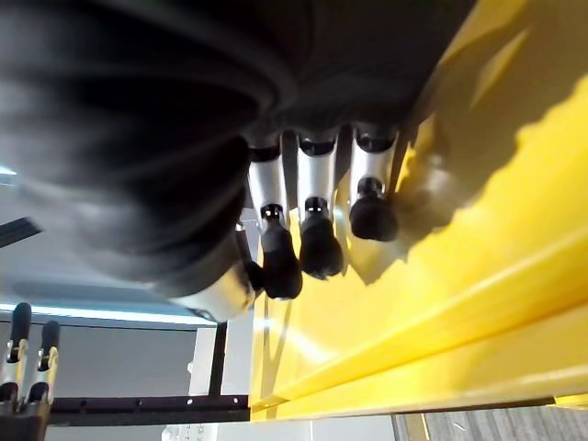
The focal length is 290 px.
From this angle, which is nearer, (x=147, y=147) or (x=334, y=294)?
(x=147, y=147)

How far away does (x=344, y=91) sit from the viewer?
0.08m

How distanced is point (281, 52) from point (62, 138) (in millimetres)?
44

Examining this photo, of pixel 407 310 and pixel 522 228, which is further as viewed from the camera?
pixel 407 310

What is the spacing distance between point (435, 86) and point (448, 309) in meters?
0.07

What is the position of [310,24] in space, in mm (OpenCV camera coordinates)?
(6, -43, 60)

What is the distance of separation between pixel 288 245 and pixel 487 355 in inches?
2.81

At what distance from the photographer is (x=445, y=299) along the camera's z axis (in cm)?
7.4

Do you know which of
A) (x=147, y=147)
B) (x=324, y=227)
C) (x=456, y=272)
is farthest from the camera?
(x=324, y=227)

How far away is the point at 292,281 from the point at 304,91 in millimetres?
67

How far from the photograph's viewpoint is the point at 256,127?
9.3 cm

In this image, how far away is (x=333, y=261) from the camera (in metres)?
0.11

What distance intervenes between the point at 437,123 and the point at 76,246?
11.0 cm

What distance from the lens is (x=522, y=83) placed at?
0.205 ft

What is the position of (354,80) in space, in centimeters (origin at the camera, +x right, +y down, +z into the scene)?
(1.9, -4.0, 7.7)

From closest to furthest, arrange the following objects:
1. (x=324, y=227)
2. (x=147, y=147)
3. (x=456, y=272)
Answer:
(x=147, y=147)
(x=456, y=272)
(x=324, y=227)

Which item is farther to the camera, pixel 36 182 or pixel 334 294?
pixel 334 294

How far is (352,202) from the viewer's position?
107mm

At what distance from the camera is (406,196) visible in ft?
0.33

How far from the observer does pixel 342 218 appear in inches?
6.09

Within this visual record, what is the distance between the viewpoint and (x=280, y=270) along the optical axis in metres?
0.11

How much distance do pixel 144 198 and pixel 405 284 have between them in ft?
0.26

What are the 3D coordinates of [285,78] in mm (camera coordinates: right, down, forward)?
(1, -35, 65)
